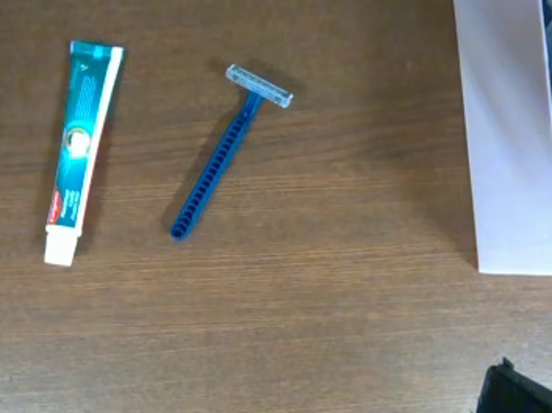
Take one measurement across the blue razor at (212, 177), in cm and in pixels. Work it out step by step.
Physical size ≈ 11.2 cm
Endpoints: (182, 239), (262, 78)
Apparent size = √((262 - 182)² + (239 - 78)²) = 180 px
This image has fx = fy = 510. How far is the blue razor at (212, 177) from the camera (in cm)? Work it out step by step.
Distance = focal length × physical size / apparent size = 510 × 11.2 / 180 = 31.7 cm
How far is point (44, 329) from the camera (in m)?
0.321
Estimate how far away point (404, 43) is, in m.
0.331
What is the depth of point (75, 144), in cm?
31.4
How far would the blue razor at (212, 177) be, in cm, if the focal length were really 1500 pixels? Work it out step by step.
Distance = focal length × physical size / apparent size = 1500 × 11.2 / 180 = 93.3 cm
